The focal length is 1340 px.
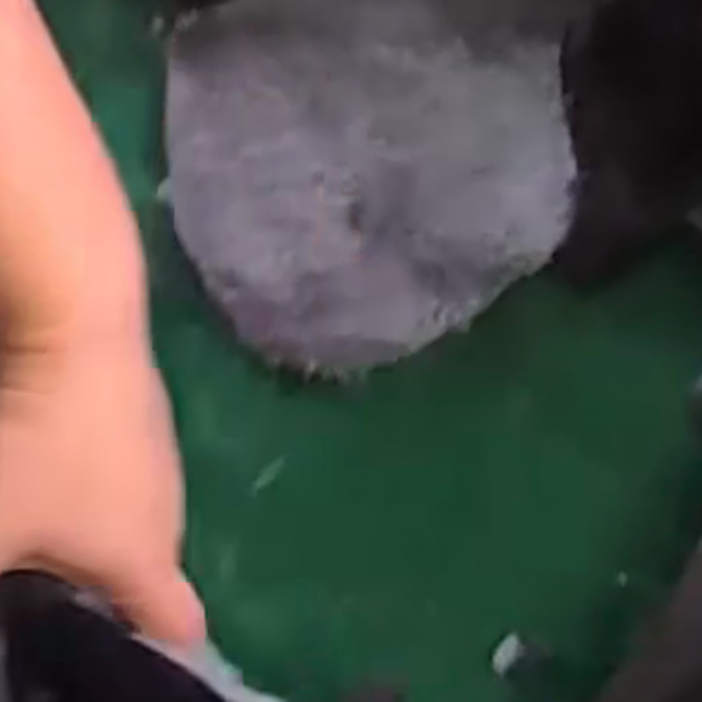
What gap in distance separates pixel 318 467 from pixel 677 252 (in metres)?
0.174

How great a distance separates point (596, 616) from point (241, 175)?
226 mm

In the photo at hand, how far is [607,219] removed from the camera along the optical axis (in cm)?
53.3

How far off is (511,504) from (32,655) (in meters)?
0.213

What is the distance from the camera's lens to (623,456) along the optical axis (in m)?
0.560

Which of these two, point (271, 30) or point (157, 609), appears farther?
point (271, 30)

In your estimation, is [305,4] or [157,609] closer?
[157,609]

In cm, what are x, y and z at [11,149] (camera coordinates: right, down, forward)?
(-8.0, -4.7, 31.0)

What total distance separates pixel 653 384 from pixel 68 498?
0.291m

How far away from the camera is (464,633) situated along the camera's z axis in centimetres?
54.2

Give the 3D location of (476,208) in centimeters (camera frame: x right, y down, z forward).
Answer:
(5.1, -5.8, 54.1)

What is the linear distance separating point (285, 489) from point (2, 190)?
271 mm

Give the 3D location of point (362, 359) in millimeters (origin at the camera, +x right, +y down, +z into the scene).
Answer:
(5, 3, 539)

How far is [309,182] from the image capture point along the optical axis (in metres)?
0.546

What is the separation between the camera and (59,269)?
1.068 feet

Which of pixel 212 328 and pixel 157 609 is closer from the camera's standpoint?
pixel 157 609

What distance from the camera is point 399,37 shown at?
554mm

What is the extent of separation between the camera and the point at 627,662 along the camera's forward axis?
53.2 centimetres

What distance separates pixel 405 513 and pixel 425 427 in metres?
0.037

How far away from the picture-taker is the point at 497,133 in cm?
54.8

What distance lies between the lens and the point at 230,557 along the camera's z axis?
54.8 centimetres
